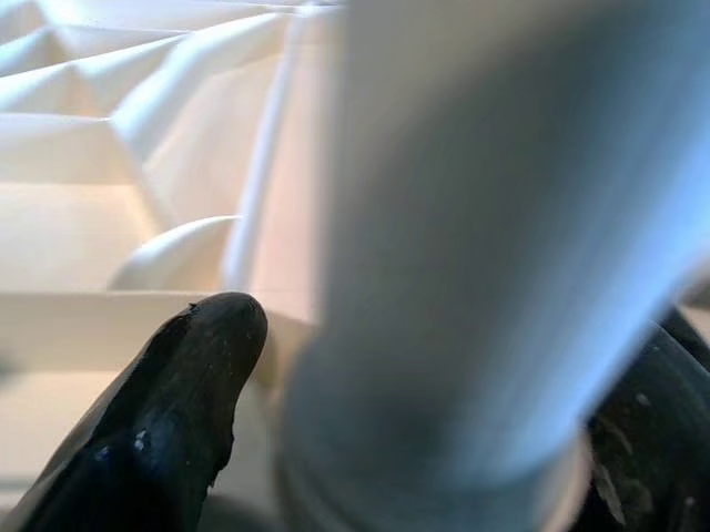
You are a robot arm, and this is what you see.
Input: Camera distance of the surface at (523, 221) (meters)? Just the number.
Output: 0.063
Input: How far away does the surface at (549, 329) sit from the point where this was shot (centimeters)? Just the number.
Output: 6.3
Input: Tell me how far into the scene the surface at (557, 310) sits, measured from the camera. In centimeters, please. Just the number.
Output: 6.2
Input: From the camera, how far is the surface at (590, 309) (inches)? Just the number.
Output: 2.4
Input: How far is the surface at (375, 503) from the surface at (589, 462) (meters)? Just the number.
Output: 0.037
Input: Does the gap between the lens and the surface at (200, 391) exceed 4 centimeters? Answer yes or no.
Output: Yes.
